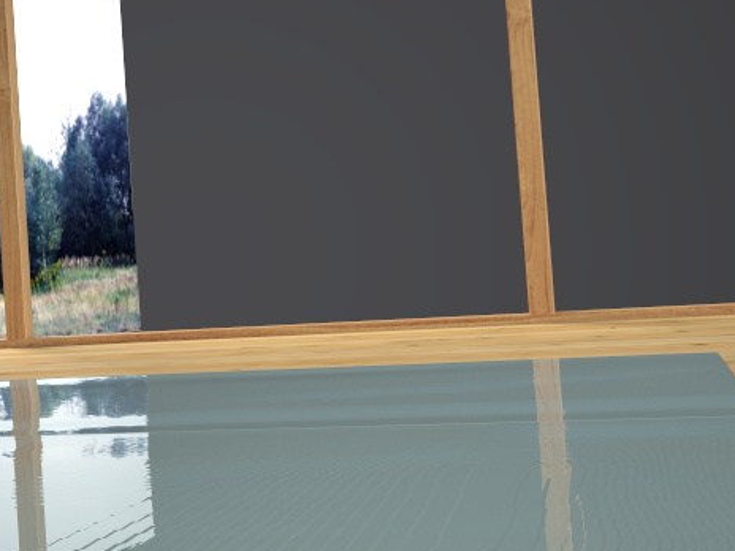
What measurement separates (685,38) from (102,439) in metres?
2.85

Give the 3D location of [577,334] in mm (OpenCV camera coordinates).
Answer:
(601, 169, 4192)

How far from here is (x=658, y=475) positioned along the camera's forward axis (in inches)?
73.1

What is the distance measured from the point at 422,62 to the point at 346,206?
56 centimetres

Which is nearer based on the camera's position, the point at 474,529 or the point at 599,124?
the point at 474,529

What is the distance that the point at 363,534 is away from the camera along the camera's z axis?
158 cm

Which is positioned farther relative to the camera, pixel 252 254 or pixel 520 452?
pixel 252 254

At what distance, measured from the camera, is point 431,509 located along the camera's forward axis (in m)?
1.71

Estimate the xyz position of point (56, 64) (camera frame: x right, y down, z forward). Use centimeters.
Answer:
(-114, -77, 502)

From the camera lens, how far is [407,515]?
167cm

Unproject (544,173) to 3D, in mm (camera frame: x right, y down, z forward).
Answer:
(579, -341, 4742)

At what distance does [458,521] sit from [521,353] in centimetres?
208

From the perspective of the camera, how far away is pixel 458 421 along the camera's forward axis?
2456 mm

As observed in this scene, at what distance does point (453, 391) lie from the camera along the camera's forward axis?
2910mm

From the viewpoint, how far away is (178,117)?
4.95 m

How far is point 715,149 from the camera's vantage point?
183 inches

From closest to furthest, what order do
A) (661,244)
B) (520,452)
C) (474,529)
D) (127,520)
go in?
(474,529), (127,520), (520,452), (661,244)

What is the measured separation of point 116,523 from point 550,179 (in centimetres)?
323

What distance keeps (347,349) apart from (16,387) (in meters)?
1.04

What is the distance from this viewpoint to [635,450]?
2.06 m

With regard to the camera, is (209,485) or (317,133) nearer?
(209,485)

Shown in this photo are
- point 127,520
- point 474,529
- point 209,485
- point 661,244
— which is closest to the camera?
point 474,529

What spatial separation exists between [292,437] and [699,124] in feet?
8.82
